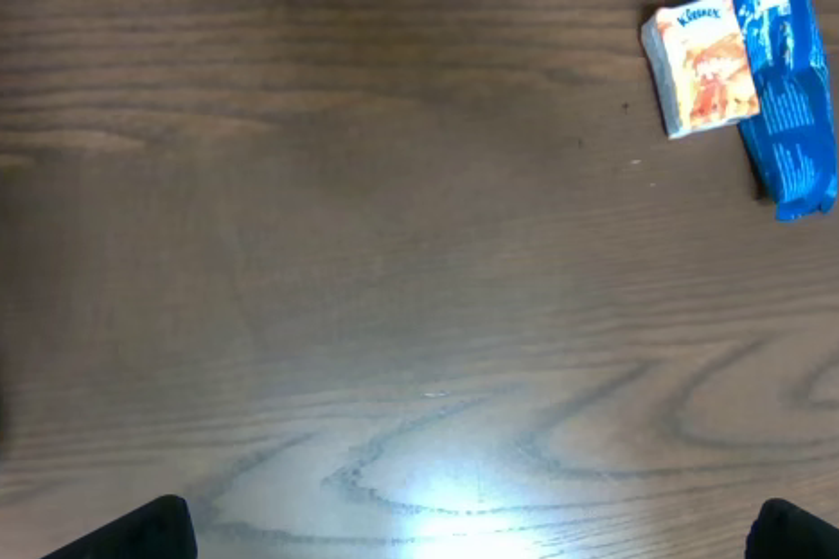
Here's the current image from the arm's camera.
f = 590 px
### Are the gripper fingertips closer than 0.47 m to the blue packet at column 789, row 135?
Yep.

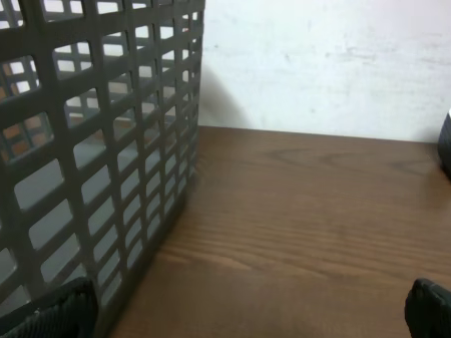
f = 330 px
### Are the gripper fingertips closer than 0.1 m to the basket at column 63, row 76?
Nope.

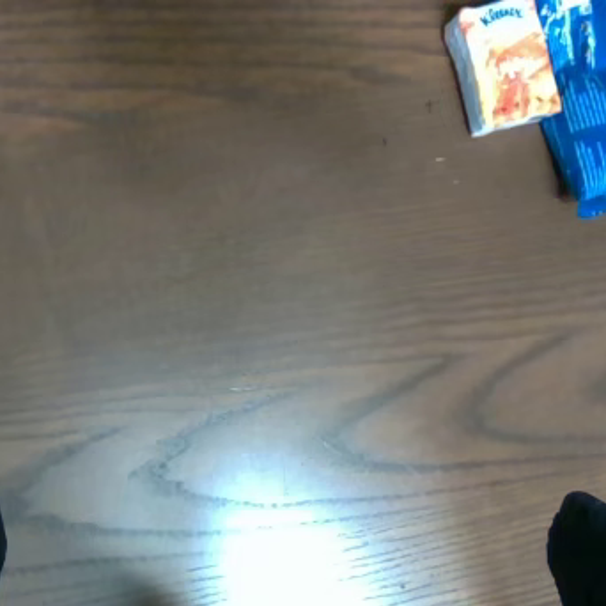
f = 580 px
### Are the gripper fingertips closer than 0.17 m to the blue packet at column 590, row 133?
Nope.

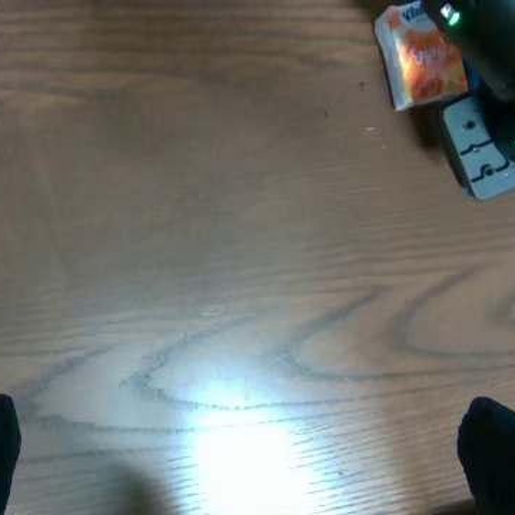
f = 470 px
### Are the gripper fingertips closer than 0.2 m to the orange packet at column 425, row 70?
Nope.

